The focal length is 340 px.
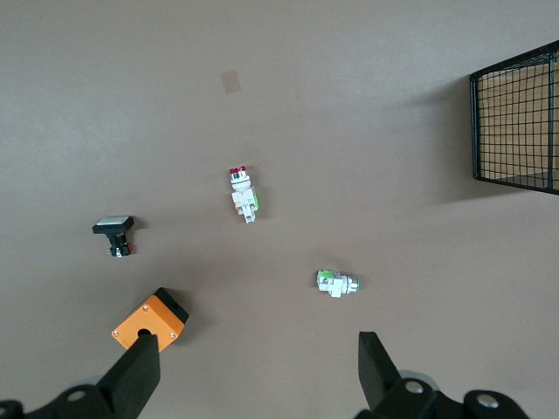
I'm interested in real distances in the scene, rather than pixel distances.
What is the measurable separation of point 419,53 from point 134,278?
0.563 m

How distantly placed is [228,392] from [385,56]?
612 mm

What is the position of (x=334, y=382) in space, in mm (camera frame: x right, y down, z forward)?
(94, 302, 599)

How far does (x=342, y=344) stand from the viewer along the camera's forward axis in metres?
0.582

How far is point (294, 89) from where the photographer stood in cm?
49.5

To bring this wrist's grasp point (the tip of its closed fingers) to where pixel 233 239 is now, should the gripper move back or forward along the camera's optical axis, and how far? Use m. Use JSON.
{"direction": "forward", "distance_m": 0.379}

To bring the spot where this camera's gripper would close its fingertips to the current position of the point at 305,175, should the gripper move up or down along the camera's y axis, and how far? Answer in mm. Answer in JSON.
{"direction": "up", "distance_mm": 121}

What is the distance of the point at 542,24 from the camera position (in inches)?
18.77

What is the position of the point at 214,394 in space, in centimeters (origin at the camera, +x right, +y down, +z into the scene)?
(-12.2, 32.5, 60.4)

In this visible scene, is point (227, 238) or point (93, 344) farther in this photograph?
point (93, 344)

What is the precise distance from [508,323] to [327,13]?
22.78 inches

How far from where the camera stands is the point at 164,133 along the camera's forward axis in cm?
50.8

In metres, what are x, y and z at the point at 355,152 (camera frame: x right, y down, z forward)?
(0.112, -0.093, 0.514)

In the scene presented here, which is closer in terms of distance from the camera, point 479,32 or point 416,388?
point 416,388

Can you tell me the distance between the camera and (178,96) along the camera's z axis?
49.7cm

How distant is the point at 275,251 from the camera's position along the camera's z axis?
54.7 centimetres

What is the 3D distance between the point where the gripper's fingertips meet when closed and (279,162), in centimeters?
38.0

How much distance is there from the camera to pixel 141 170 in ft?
1.707

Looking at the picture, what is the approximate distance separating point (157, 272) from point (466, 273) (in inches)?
20.05

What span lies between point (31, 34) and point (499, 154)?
0.699 meters

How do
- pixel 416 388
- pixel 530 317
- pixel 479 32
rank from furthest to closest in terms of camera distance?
pixel 530 317
pixel 479 32
pixel 416 388

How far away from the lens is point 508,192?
52.6 cm

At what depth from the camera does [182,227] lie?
21.23 inches

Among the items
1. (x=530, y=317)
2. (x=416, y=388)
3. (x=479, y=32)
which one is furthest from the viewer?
(x=530, y=317)

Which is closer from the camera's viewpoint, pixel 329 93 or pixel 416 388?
pixel 416 388

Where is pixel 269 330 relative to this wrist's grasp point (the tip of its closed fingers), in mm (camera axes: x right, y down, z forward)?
(-12, 138, 413)

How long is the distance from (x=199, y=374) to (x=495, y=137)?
61.7 centimetres
